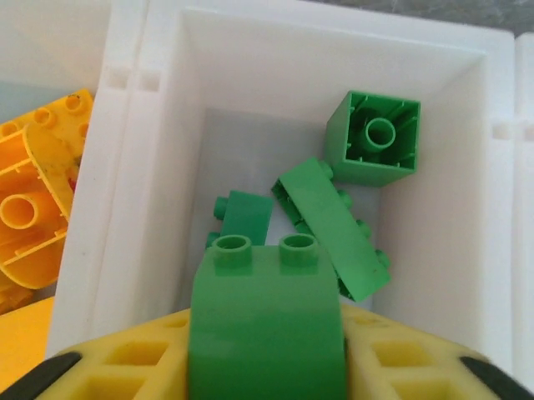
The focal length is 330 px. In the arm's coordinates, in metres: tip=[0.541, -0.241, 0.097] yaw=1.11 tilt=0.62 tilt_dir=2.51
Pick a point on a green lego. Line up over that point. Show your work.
Green lego: at (373, 128)
Spot straight below the gripper: (267, 322)
Error right in the picture ≈ 0.051 m
Error up in the picture ≈ 0.072 m
Picture right, in the arm's axes = (cos(yaw), sin(yaw)) = (cos(1.11), sin(1.11)) = (0.445, 0.896)
Picture up, in the arm's axes = (-sin(yaw), cos(yaw)) = (-0.896, 0.445)
Move = error right × picture right + error up × picture up = 0.051 × (0.445, 0.896) + 0.072 × (-0.896, 0.445) = (-0.042, 0.078) m
Goal = tip + move = (0.541, -0.241) + (-0.042, 0.078) = (0.499, -0.163) m
Distance to move = √((-0.042)² + 0.078²) = 0.089 m
Already lined up (within 0.02 m)? 0.089 ≥ 0.02, so no
